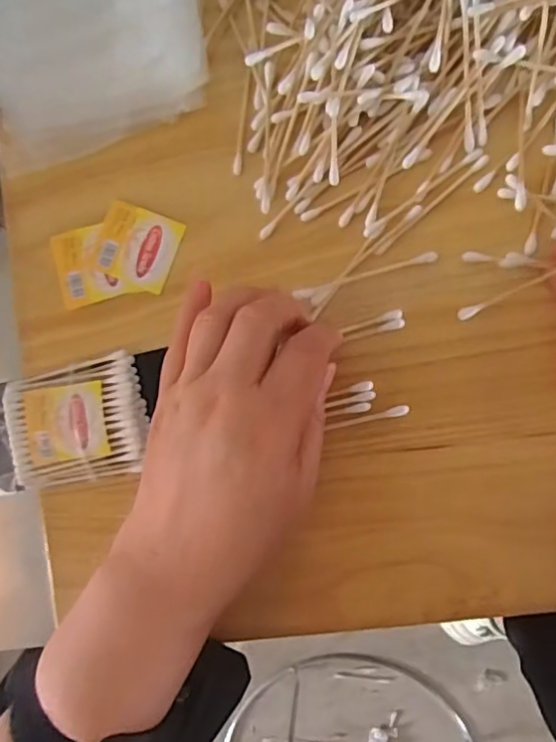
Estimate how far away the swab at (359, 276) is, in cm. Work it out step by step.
Edge pixels: (296, 297), (438, 256)
True span: about 7.5 cm
Apparent span = sqrt((438 - 296)^2 + (297 - 256)^2) = 148 px
Focal length: about 590 px
Distance = focal length * true span / apparent span = 590 * 7.5 / 148 = 29.9 cm
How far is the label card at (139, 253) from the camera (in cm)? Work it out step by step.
Edge pixels: (155, 212), (125, 291)
True span: about 4.5 cm
Apparent span = sqrt((155 - 125)^2 + (291 - 212)^2) = 85 px
Distance = focal length * true span / apparent span = 590 * 4.5 / 85 = 31.2 cm
